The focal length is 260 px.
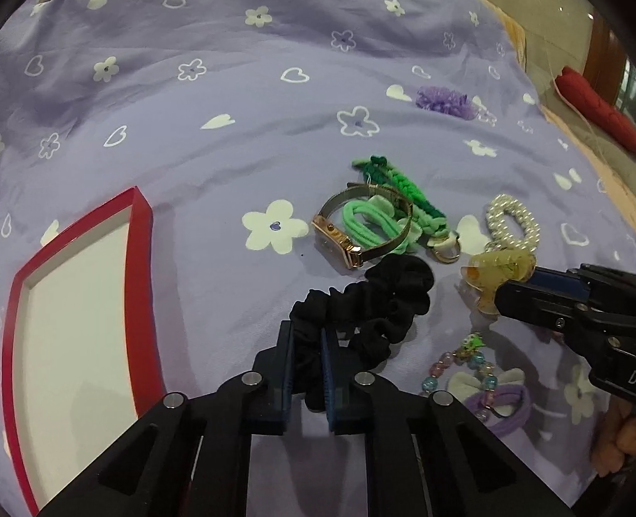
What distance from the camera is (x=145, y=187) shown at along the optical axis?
189 millimetres

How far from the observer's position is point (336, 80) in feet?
0.940

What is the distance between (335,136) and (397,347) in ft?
0.606

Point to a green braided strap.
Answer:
(413, 194)

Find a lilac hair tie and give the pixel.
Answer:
(500,402)

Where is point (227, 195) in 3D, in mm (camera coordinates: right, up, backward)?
(-68, 48, -181)

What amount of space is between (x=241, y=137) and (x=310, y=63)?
0.201 metres

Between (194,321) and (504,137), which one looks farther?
(504,137)

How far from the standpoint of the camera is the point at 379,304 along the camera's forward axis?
0.120 m

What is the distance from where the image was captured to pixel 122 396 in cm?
10.3

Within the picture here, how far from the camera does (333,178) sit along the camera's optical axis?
0.189 meters

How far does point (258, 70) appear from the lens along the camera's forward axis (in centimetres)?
27.9

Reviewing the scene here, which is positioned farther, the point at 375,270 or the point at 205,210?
the point at 205,210

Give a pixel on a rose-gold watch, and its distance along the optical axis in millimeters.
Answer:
(337, 241), 139 millimeters

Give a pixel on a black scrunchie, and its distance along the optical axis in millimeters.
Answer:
[376, 298], 120 millimeters

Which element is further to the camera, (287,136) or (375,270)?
(287,136)

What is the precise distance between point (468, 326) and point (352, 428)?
0.338 ft

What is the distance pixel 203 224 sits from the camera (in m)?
0.169

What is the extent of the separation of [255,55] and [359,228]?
13.12 inches

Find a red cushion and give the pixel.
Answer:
(597, 110)

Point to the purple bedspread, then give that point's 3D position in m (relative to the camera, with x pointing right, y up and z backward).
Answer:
(193, 115), at (-0.136, 0.161, -0.230)

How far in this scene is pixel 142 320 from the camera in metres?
0.118

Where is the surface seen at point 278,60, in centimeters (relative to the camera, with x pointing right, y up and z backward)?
(-5.4, 29.0, -28.9)
